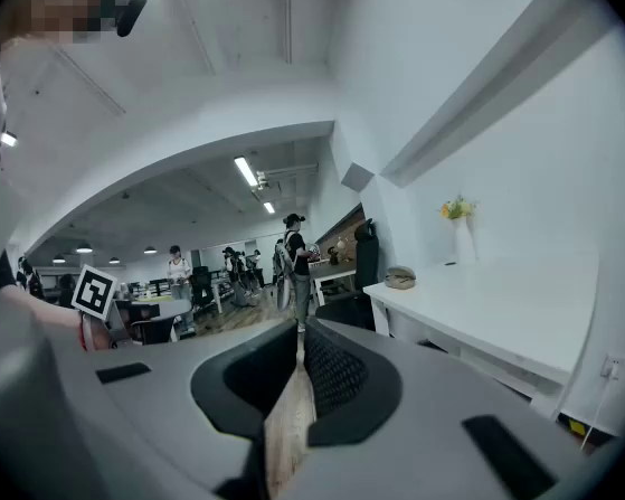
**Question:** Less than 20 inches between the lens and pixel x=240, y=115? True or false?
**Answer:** False

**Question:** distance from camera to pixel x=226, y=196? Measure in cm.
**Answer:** It's 440.8 centimetres away.

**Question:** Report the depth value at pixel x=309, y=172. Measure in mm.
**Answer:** About 3638 millimetres from the camera.

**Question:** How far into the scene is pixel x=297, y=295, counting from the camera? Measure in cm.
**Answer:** About 215.5 centimetres.

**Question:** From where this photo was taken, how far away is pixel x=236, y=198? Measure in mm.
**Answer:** It's 4662 millimetres away.

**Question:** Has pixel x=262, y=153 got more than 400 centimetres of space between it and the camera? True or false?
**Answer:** False

